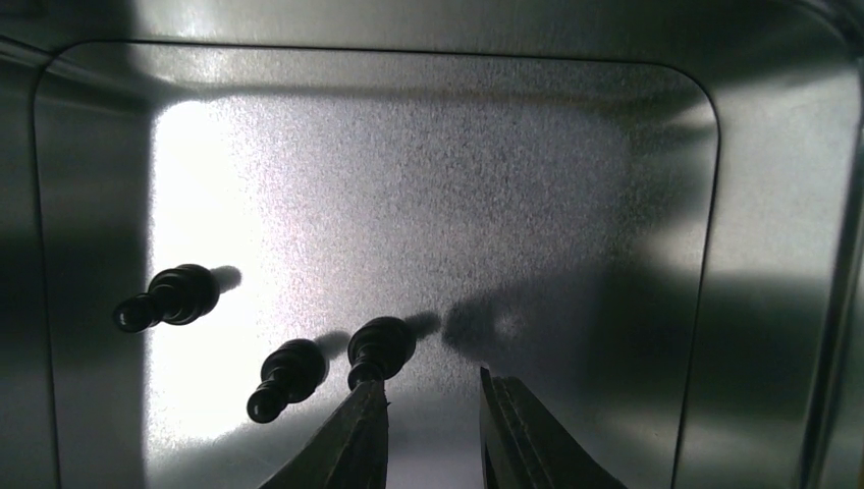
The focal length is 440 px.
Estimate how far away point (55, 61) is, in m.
0.114
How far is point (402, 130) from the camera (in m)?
0.114
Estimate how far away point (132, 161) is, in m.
0.118
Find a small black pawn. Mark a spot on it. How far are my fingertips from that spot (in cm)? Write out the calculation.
Where the fingertips would meet: pixel (442, 403), depth ≈ 9.5 cm
Small black pawn: pixel (181, 297), depth ≈ 11.3 cm
Forward = object depth - fingertip depth = 11.3 - 9.5 = 1.8 cm
Right of the fingertips ≈ -6.8 cm
Down from the fingertips ≈ -2.1 cm
Total distance = √(forward² + right² + down²) = √(1.8² + (-6.8)² + (-2.1)²) = 7.3 cm
